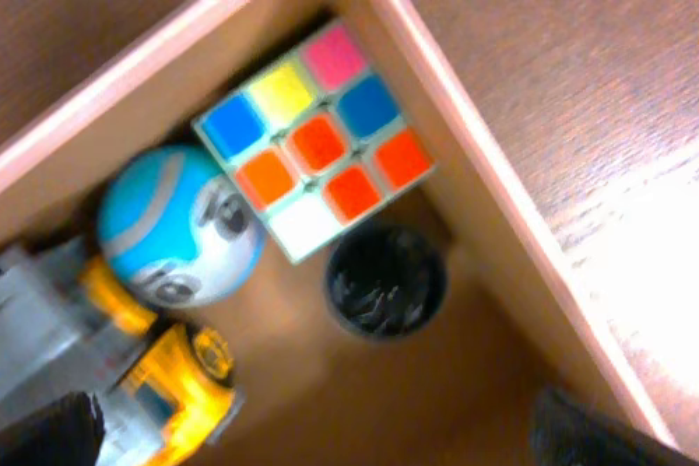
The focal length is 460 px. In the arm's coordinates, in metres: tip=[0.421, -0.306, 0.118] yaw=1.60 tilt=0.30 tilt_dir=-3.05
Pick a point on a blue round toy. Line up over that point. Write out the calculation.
Blue round toy: pixel (179, 228)
Spot straight below the gripper: (322, 282)
Offset right in the image ≈ -0.048 m
Offset up in the image ≈ 0.031 m
Image right, in the arm's axes = (cos(yaw), sin(yaw)) = (cos(1.60), sin(1.60)) = (-0.029, 1.000)
Image up, in the arm's axes = (-sin(yaw), cos(yaw)) = (-1.000, -0.029)
Move = offset right × image right + offset up × image up = -0.048 × (-0.029, 1.000) + 0.031 × (-1.000, -0.029) = (-0.030, -0.049) m
Goal = tip + move = (0.421, -0.306) + (-0.030, -0.049) = (0.391, -0.355) m
Distance to move = √((-0.030)² + (-0.049)²) = 0.057 m
Lined up before the move (within 0.02 m)? 0.057 ≥ 0.02, so no
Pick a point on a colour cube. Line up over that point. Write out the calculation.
Colour cube: pixel (312, 142)
Spot straight below the gripper: (322, 282)
Offset right in the image ≈ -0.002 m
Offset up in the image ≈ 0.061 m
Image right, in the arm's axes = (cos(yaw), sin(yaw)) = (cos(1.60), sin(1.60)) = (-0.029, 1.000)
Image up, in the arm's axes = (-sin(yaw), cos(yaw)) = (-1.000, -0.029)
Move = offset right × image right + offset up × image up = -0.002 × (-0.029, 1.000) + 0.061 × (-1.000, -0.029) = (-0.061, -0.004) m
Goal = tip + move = (0.421, -0.306) + (-0.061, -0.004) = (0.360, -0.310) m
Distance to move = √((-0.061)² + (-0.004)²) = 0.061 m
Lined up before the move (within 0.02 m)? 0.061 ≥ 0.02, so no
